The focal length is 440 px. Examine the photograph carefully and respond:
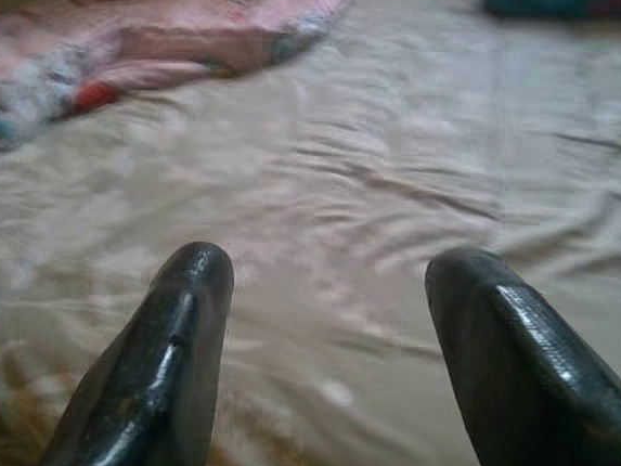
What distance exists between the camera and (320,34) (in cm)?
84.2

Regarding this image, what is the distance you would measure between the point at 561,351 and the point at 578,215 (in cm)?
48.7

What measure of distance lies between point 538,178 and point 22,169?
62.9 centimetres

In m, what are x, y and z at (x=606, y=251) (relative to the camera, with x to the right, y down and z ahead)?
(0.290, 0.019, 0.432)

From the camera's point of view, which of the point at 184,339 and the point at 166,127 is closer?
the point at 184,339

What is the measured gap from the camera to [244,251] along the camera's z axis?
16.83 inches

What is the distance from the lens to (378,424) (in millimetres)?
301

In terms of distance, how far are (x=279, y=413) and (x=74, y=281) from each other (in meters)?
0.229

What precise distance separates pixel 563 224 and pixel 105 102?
0.636 meters

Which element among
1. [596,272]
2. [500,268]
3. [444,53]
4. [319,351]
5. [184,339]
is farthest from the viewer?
[444,53]

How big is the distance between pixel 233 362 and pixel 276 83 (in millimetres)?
522

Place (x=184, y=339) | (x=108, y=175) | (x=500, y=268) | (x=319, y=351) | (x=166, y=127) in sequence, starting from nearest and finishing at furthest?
(x=184, y=339) → (x=500, y=268) → (x=319, y=351) → (x=108, y=175) → (x=166, y=127)

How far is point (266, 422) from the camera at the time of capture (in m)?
0.307

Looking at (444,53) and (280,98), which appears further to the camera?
(444,53)

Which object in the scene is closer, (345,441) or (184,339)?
(184,339)

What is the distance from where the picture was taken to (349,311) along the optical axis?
14.72 inches

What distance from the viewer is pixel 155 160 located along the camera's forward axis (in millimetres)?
543

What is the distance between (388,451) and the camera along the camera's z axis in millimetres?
290

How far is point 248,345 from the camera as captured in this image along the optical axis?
13.68 inches

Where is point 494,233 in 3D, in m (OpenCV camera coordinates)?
(0.189, 0.001, 0.454)

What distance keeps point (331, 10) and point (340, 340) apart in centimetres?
77.4

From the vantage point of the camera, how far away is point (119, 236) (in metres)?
0.438

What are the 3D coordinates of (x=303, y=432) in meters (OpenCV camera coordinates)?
(-0.005, 0.140, 0.301)
